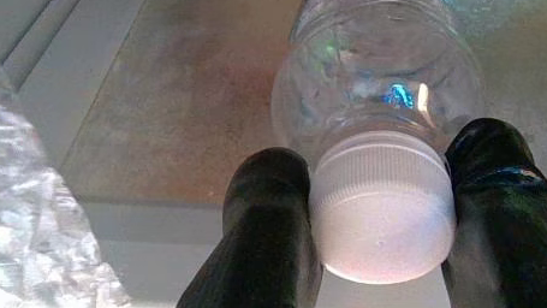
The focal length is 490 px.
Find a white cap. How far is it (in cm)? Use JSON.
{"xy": [381, 189], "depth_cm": 8.5}
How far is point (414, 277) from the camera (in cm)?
9.1
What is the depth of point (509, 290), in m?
0.065
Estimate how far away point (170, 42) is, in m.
0.210
